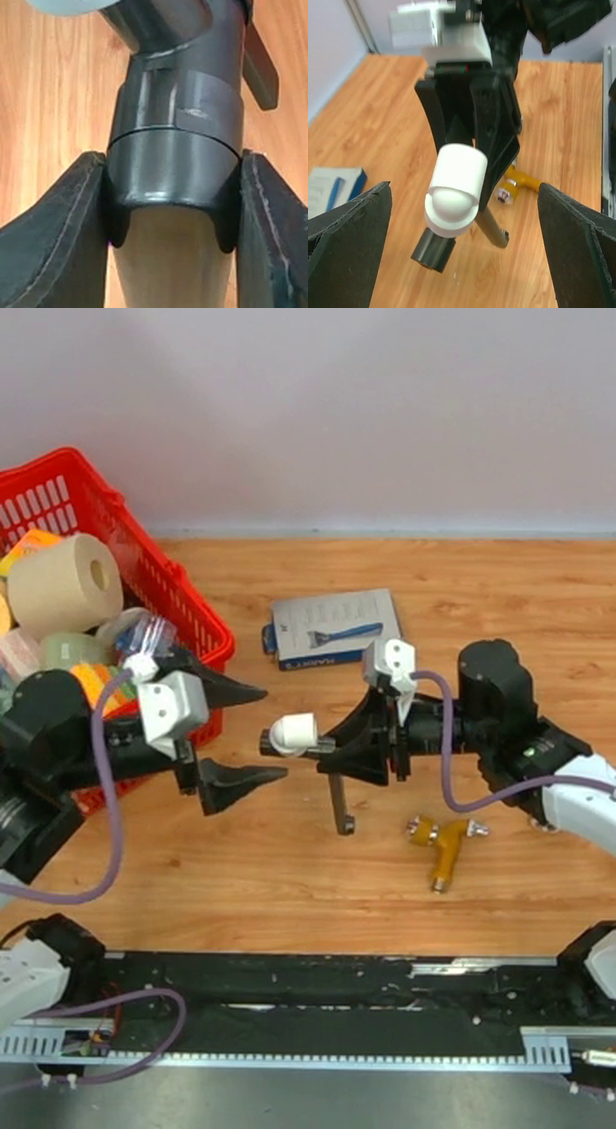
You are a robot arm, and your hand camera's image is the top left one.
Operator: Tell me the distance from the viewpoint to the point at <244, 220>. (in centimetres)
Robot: 12.4 cm
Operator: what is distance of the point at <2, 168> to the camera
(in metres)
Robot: 0.400 m
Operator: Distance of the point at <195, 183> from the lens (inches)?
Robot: 4.9 in
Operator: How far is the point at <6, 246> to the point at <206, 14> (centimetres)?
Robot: 6.5 cm
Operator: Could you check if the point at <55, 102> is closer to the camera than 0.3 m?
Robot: Nope
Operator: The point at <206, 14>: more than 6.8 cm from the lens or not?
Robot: Yep
